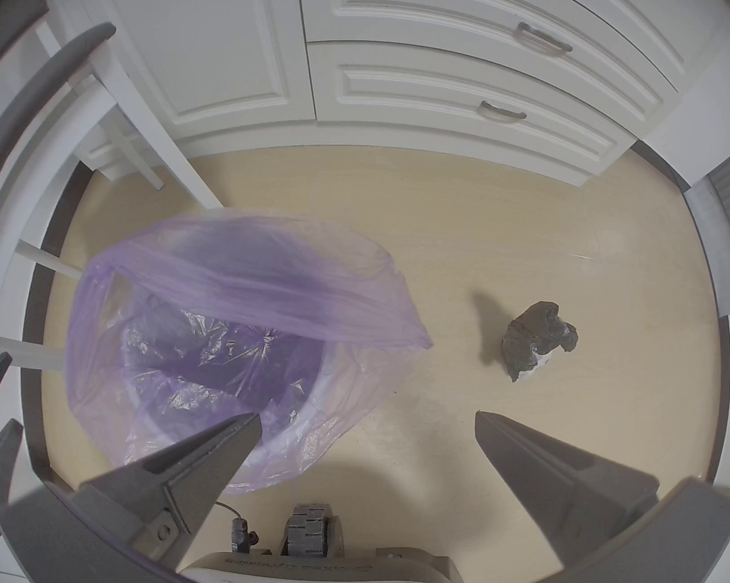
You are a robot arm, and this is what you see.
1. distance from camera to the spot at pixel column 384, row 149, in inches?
approximately 21.1 in
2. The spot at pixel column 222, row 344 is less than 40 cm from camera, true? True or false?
true
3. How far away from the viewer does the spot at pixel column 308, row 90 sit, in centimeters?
approximately 37.5 cm
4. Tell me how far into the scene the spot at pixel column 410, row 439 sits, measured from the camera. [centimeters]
approximately 36.3 cm
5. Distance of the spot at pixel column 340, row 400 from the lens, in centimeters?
approximately 17.0 cm
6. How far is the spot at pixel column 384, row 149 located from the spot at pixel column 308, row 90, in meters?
approximately 0.230 m
